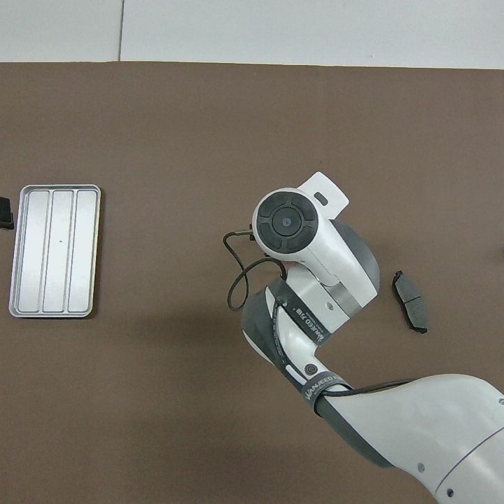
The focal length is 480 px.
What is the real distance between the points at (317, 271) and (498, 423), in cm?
24.3
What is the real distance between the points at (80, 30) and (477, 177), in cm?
82.3
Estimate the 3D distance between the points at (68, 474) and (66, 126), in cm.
62.6
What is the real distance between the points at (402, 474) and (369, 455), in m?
0.42
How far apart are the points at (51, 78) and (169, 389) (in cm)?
63.8
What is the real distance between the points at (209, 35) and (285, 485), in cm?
84.7
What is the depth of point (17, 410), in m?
0.82
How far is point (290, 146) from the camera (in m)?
0.90
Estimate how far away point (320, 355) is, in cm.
85.4
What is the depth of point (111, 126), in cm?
90.4
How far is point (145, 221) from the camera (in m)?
0.89
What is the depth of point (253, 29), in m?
0.94
